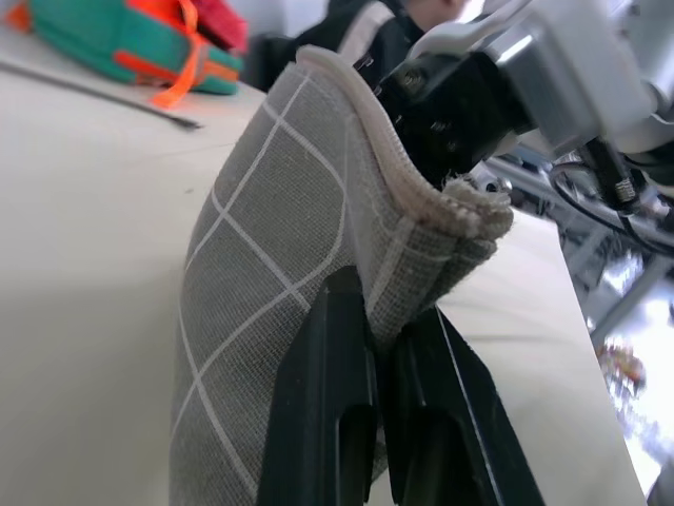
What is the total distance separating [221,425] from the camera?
94mm

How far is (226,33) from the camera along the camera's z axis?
62.3 centimetres

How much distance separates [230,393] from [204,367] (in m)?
0.018

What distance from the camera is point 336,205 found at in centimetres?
10.5

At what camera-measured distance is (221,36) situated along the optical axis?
61.9cm

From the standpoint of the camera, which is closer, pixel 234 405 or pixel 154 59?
pixel 234 405

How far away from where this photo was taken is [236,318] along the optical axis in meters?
0.110

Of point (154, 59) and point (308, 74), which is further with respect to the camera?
point (154, 59)

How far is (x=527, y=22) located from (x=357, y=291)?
0.356ft

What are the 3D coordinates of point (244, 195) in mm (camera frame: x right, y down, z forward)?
(-30, -20, 138)

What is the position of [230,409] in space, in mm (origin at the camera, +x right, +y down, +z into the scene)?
(-24, 35, 95)

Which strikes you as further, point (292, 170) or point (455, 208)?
point (292, 170)

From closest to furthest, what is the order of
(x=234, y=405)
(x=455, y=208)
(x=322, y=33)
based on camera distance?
(x=455, y=208), (x=234, y=405), (x=322, y=33)

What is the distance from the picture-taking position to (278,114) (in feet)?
0.452

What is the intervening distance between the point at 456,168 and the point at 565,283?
1.249 ft

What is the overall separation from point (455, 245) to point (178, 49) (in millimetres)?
566

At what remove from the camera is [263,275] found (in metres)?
0.113

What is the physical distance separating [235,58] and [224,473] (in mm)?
654

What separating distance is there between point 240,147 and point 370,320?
0.109 meters

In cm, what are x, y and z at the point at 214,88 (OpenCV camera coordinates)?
(-17.3, -24.3, 59.7)

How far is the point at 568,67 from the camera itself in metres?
0.124

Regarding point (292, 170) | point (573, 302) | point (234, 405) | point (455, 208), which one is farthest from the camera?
point (573, 302)

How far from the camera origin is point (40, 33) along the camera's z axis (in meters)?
0.532
